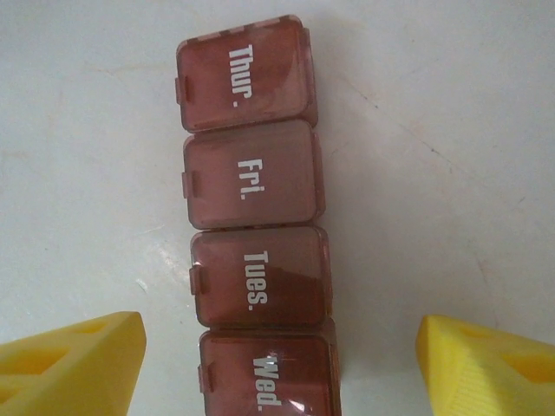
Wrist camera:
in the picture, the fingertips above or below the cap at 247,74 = below
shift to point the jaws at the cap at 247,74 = 1.0 cm to the left, 6.3 cm up
